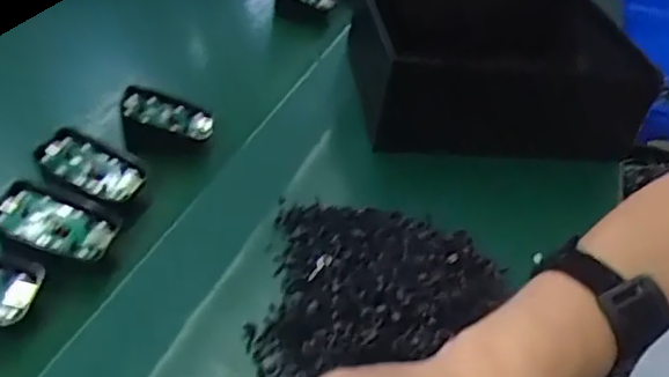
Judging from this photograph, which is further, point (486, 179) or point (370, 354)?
point (486, 179)

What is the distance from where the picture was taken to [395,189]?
563 millimetres

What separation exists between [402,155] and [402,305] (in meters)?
0.184

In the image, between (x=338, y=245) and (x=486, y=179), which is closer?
(x=338, y=245)

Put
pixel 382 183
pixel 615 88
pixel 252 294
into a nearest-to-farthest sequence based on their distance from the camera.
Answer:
pixel 252 294
pixel 615 88
pixel 382 183

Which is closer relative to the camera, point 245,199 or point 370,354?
point 370,354

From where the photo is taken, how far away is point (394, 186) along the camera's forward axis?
561 millimetres

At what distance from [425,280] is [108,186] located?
21.5 centimetres

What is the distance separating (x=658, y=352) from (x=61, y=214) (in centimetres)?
32.7

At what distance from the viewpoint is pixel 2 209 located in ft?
1.234

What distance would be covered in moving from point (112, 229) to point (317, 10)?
0.385m

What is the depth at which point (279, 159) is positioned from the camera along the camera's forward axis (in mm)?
576

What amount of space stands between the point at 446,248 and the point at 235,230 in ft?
0.930

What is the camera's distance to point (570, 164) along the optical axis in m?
0.565

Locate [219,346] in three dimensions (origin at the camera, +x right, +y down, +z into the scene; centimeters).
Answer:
(-6.6, 9.1, 37.2)

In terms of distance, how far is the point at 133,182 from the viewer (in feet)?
1.394

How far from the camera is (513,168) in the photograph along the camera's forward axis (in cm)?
55.6

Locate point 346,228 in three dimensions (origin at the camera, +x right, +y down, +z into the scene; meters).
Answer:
(0.008, 0.026, 0.427)

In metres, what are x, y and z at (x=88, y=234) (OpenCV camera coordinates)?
(-0.150, 0.028, 0.394)

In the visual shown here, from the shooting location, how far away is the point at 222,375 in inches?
13.99

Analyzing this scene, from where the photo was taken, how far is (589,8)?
1.931ft

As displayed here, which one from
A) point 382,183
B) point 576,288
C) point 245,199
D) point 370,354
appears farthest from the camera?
point 245,199

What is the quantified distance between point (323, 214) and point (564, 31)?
0.285m
